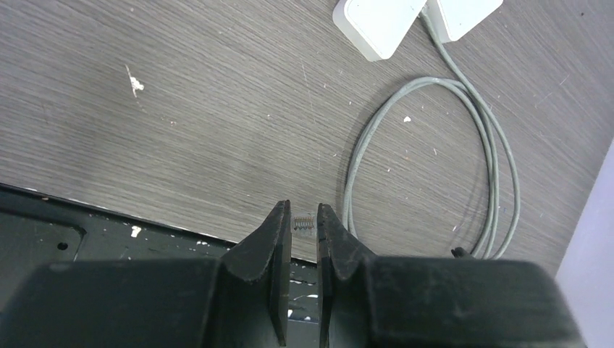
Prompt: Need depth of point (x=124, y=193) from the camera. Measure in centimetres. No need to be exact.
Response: 25 cm

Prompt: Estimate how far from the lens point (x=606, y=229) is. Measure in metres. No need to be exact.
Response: 0.60 m

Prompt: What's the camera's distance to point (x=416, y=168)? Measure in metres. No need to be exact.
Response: 0.39 m

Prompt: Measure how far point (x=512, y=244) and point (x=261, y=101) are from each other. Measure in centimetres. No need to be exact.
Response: 49 cm

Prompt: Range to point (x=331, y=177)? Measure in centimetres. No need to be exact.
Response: 33 cm

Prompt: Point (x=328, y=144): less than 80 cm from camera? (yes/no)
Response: yes

